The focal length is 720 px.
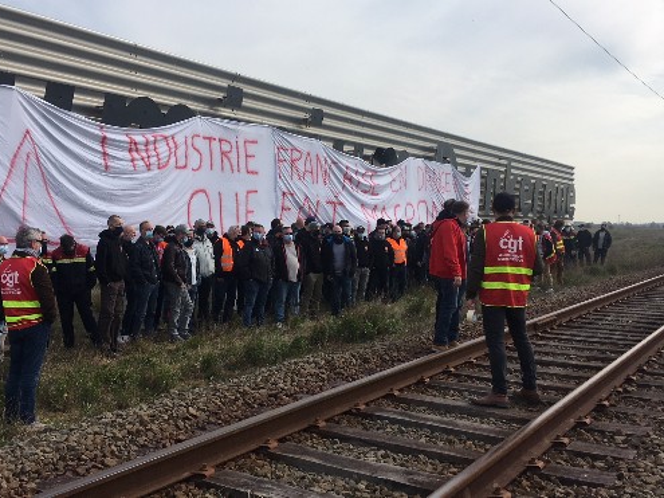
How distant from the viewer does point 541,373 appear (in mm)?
7478

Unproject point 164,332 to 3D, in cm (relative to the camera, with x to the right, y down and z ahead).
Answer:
(-240, 119, 1014)

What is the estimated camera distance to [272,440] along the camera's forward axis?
16.1 ft

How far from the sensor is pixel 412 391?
662 cm

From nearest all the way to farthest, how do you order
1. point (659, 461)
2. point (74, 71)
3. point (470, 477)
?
point (470, 477) < point (659, 461) < point (74, 71)

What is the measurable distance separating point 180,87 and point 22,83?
3.65 m

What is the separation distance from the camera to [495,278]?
20.8 ft

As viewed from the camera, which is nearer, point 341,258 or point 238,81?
point 341,258

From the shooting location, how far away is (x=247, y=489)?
4108mm

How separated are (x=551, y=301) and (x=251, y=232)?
6.72 metres

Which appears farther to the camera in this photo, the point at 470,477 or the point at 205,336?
the point at 205,336

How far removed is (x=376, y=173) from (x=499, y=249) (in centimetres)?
955

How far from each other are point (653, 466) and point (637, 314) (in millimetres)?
8110

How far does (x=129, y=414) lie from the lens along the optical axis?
576 centimetres

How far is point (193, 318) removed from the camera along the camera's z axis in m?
10.5

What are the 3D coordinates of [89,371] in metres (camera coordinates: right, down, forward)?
(-2.48, 1.25, 7.20)

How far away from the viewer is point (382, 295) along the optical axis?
45.1 feet

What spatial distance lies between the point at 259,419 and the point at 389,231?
908cm

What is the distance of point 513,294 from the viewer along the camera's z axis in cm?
628

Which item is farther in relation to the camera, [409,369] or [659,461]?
[409,369]

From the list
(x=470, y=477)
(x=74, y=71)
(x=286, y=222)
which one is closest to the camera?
(x=470, y=477)

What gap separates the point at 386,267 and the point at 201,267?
4.36 m

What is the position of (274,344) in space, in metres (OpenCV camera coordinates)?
(-0.69, 1.13, 8.51)
